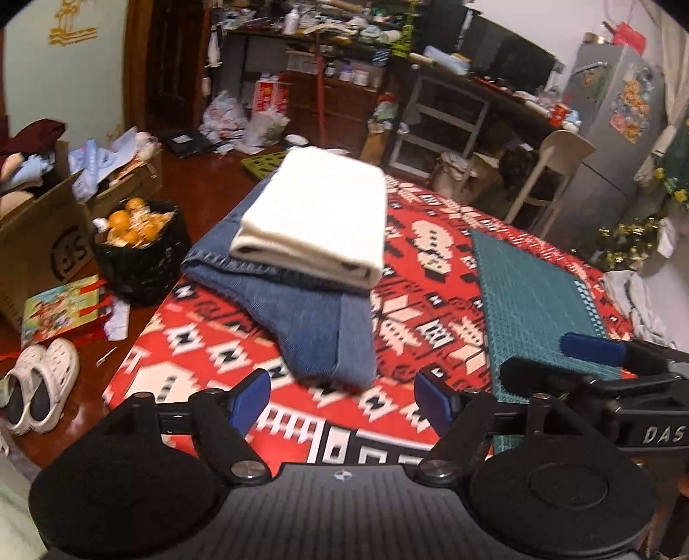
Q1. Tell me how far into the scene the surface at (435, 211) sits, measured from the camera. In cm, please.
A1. 53.2

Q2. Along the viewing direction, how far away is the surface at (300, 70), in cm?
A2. 142.5

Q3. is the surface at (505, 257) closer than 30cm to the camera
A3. No.

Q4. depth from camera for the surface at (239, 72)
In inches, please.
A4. 68.5

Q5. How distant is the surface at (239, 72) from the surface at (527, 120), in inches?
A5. 74.6

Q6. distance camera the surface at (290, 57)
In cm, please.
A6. 137.9

